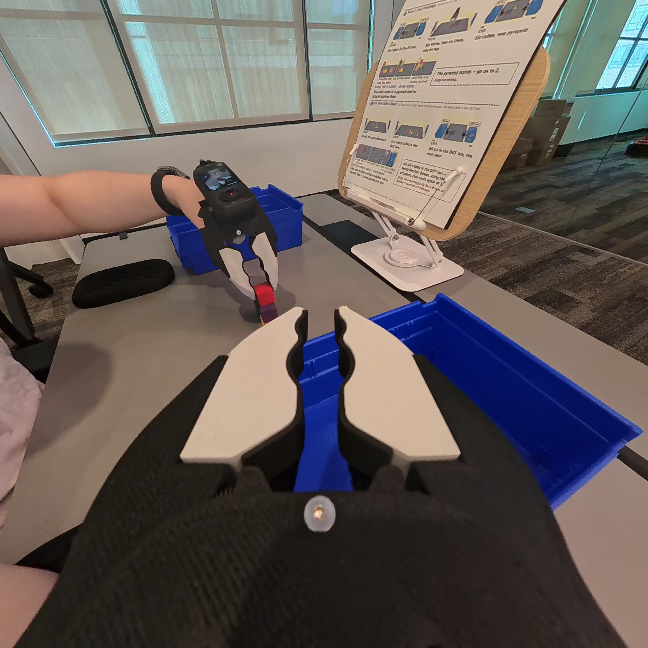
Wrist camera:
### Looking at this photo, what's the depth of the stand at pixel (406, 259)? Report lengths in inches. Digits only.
23.6

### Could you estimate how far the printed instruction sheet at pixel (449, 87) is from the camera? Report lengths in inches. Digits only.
15.3

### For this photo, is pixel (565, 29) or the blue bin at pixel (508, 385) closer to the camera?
blue bin at pixel (508, 385)

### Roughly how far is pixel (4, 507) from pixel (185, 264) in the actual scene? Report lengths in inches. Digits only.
17.1

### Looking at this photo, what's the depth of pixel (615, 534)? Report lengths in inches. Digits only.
9.6

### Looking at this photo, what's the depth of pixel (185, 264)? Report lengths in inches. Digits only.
22.7

